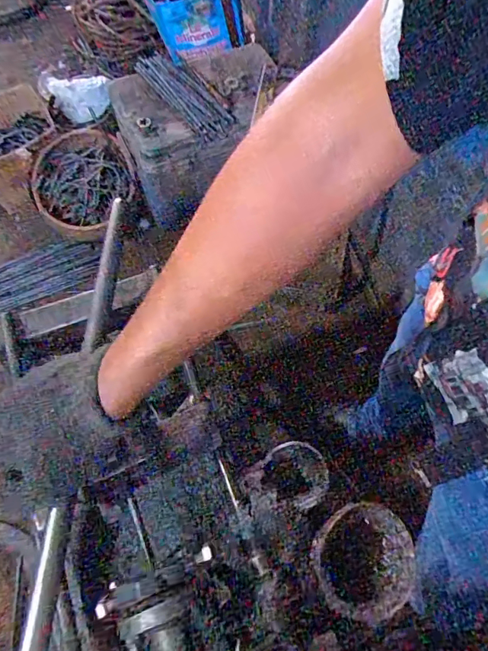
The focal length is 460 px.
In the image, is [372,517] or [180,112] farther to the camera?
[180,112]

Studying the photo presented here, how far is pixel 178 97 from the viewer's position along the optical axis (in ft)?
4.140

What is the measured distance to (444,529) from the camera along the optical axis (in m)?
0.532

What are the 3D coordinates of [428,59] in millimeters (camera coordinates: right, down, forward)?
(82, -118, 198)

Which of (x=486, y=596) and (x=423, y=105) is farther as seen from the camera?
(x=486, y=596)

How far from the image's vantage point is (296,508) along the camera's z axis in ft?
1.895

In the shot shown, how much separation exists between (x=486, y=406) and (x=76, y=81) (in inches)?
65.83

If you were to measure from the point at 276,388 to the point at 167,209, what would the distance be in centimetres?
75.3

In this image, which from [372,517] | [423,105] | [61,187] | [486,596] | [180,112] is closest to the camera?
[423,105]

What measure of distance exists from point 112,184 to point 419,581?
1.281m

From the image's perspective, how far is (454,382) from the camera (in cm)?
45.3

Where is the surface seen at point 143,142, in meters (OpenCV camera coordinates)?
(-0.263, -0.479, 1.192)

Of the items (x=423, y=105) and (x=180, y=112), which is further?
(x=180, y=112)

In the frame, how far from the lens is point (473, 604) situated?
48.9 centimetres

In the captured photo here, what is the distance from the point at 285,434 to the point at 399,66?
1.579 ft

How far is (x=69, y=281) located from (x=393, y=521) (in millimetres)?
1246

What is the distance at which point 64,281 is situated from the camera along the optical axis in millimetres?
1481

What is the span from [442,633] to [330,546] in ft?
0.456

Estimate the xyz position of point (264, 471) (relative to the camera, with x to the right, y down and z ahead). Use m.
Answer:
(0.026, 0.186, 0.591)

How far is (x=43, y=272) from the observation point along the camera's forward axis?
57.68 inches

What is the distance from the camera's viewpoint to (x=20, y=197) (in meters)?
1.517

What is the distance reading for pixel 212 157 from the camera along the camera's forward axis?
1206 mm

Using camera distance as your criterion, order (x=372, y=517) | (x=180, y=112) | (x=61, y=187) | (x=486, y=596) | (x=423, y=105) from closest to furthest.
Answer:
(x=423, y=105) → (x=486, y=596) → (x=372, y=517) → (x=180, y=112) → (x=61, y=187)
